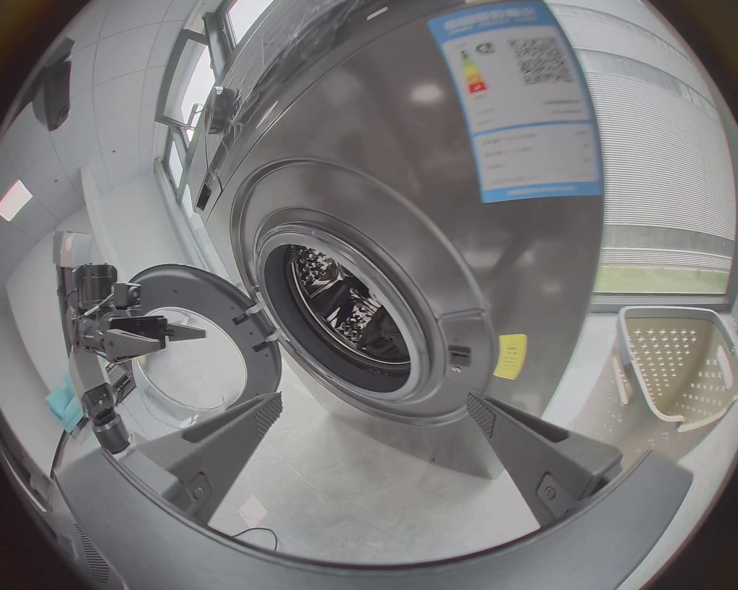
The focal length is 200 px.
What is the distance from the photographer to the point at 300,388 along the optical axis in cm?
82.4

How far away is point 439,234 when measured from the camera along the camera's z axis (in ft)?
0.400

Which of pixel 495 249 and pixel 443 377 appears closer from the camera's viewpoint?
pixel 495 249

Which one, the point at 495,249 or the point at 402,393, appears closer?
the point at 495,249

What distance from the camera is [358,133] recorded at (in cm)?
10.7

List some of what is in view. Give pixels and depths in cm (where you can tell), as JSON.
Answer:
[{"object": "open door", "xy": [193, 308], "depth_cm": 31.6}, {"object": "basket", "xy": [677, 370]}]

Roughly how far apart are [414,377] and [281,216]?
0.248 metres

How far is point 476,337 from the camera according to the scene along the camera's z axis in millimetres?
151

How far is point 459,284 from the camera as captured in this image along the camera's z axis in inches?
5.31

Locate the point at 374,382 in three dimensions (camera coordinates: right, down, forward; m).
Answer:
(0.009, 0.167, 0.361)

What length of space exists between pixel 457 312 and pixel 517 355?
0.061m

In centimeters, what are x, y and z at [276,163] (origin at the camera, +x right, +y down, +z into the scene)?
(-8.9, -12.5, 15.8)

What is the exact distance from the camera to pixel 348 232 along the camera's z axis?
169mm

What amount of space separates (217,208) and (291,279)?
0.636 feet

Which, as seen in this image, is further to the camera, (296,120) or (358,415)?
(358,415)

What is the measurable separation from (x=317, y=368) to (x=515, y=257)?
18.16 inches

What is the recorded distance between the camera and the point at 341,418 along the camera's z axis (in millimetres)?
610

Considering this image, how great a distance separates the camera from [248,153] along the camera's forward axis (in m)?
0.163
